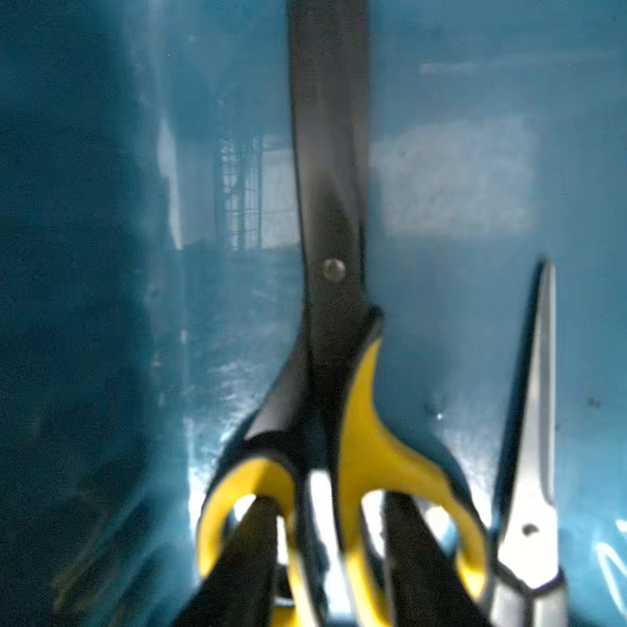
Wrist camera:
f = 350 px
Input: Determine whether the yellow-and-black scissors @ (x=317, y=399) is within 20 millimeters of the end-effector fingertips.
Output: No.
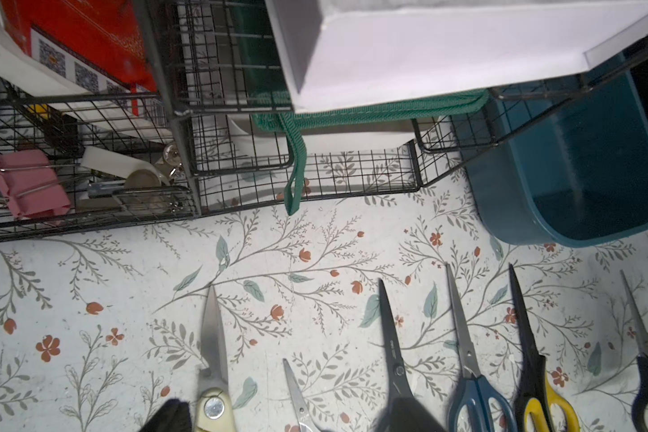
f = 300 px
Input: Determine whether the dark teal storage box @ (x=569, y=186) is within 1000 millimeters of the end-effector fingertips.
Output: Yes.
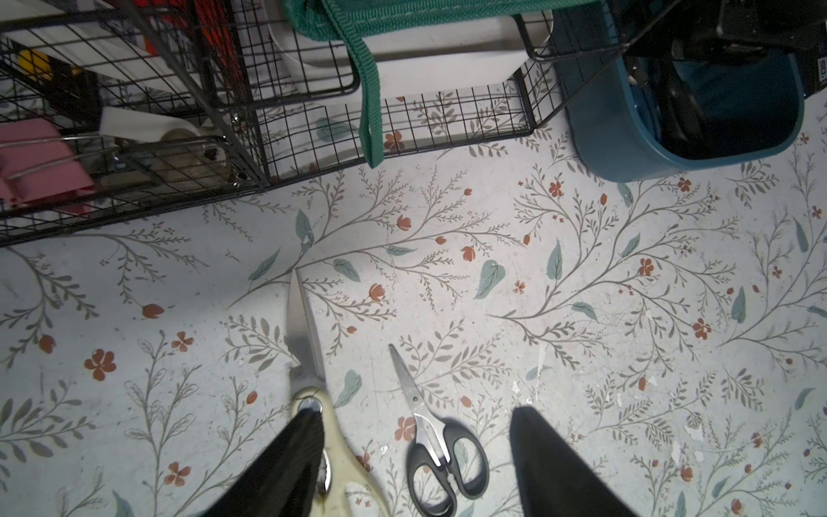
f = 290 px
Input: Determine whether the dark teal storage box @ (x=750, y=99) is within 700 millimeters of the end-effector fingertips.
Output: Yes.
